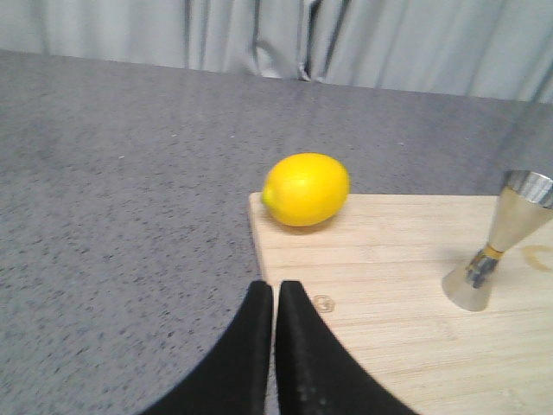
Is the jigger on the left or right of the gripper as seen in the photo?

Right.

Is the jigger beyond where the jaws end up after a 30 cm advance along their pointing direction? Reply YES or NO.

NO.

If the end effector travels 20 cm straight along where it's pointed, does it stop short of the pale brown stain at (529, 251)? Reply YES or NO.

YES.

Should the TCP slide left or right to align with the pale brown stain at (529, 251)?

Right.

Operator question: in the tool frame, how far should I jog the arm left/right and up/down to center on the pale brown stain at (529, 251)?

26.3 cm to the right and 14.1 cm down.

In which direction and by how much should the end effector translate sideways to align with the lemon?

2.9 cm to the right.

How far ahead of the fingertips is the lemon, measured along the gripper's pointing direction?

24.1 cm.

